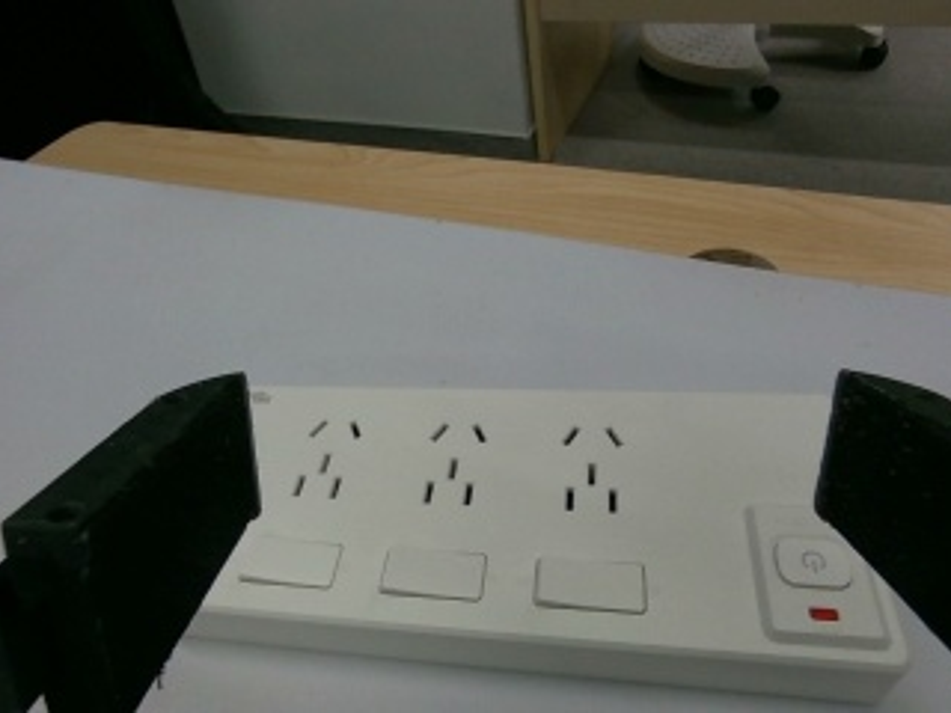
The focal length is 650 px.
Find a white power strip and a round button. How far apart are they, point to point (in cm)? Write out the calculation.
White power strip: pixel (548, 548), depth ≈ 18.3 cm
Round button: pixel (812, 562), depth ≈ 16.8 cm
Difference in the image plane ≈ 6.8 cm
Depth difference = 18.3 − 16.8 = 1.5 cm
Straight-line distance = √(difference in the image plane² + depth difference²) = √(6.8² + 1.5²) = 7.0 cm
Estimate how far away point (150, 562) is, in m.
0.069
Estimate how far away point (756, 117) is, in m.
1.544
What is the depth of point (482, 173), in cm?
41.0
